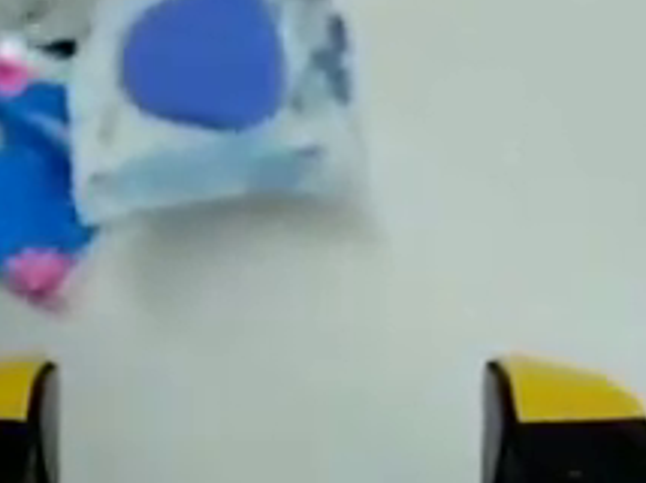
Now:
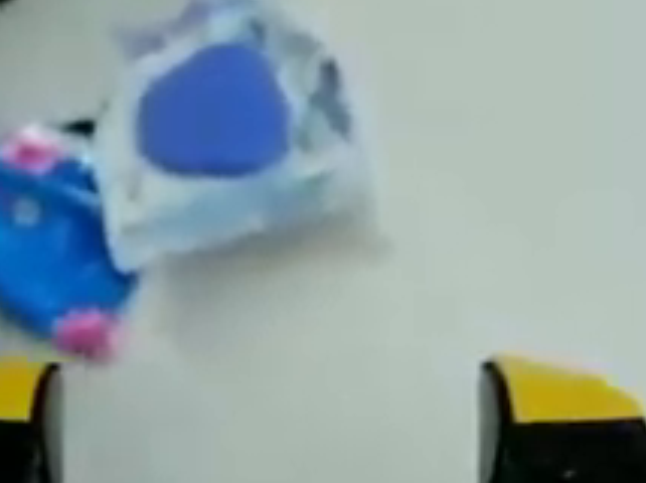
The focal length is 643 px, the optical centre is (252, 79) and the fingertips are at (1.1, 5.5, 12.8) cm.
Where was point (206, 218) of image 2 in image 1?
[181, 175]
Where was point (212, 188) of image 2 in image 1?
[192, 141]
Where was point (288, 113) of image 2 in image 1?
[284, 67]
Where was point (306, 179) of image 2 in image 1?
[294, 149]
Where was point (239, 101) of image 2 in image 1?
[234, 45]
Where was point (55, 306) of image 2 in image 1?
[11, 243]
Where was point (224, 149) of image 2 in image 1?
[211, 98]
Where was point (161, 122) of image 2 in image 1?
[146, 57]
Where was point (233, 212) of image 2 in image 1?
[212, 173]
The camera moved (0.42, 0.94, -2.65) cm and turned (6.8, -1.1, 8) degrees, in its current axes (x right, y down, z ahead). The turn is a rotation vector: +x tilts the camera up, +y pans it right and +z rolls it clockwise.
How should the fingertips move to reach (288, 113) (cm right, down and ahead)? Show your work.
In image 1: (284, 67)
Lens distortion: small
Corrected for the turn = (284, 67) rotated by (-6.8, 1.1, -8) degrees = (300, 138)
Shift in y = 138 - 113 = 25 px
Pixels from centre = 138 - 79 = 59 px
Depth = (focal length · move down - pixels from centre · move ahead) / shift = (643 · 0.94 - 59 · (-2.65)) / 25 = (604.42 - (-156.35)) / 25 = 760.77 / 25 = 30.4 cm
Right of the camera = (x - centre x) · depth / focal length = (288 - 252) · 30.4 / 643 = 1.7 cm
Down from the camera = (y - centre y) · depth / focal length = (113 - 79) · 30.4 / 643 = 1.6 cm
From the fingertips = (right, down, depth) - fingertips = (1.7, 1.6, 30.4) - (1.1, 5.5, 12.8) = (0.6, -3.9, 17.6) cm
If I closed now, would that point be between the fingertips? no
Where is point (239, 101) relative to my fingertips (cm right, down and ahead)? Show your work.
In image 1: (234, 45)
Lens distortion: small
Corrected for the turn = (234, 45) rotated by (-6.8, 1.1, -8) degrees = (247, 123)
Shift in y = 123 - 101 = 22 px
Pixels from centre = 123 - 79 = 44 px
Depth = (focal length · move down - pixels from centre · move ahead) / shift = (643 · 0.94 - 44 · (-2.65)) / 22 = (604.42 - (-116.6)) / 22 = 721.02 / 22 = 32.8 cm
Right of the camera = (x - centre x) · depth / focal length = (239 - 252) · 32.8 / 643 = -0.7 cm
Down from the camera = (y - centre y) · depth / focal length = (101 - 79) · 32.8 / 643 = 1.1 cm
From the fingertips = (right, down, depth) - fingertips = (-0.7, 1.1, 32.8) - (1.1, 5.5, 12.8) = (-1.8, -4.4, 20.0) cm
If I closed now, would that point be between the fingertips? no
